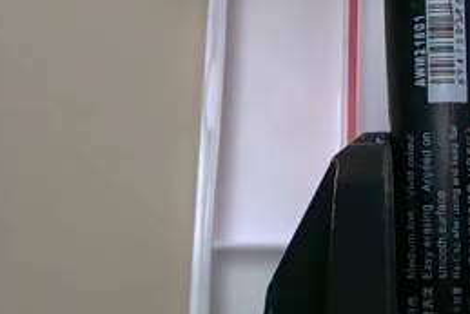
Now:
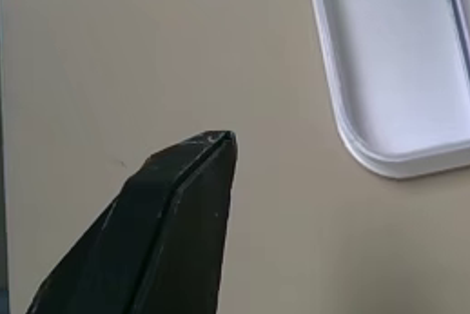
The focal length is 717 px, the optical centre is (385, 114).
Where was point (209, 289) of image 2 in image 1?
on the gripper
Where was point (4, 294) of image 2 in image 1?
out of view
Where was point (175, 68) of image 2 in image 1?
out of view
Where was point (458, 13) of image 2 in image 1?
out of view
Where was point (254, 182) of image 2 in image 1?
out of view
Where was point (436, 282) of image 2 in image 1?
out of view
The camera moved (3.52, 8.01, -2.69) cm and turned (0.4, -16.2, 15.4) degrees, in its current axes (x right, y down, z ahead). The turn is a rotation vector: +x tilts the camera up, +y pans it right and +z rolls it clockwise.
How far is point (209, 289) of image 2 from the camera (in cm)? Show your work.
In image 1: it moves with the camera, so can't triangulate
Estimated depth ≈ 10.7 cm
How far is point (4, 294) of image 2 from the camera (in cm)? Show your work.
In image 1: out of view, so can't triangulate
Estimated depth ≈ 36.6 cm
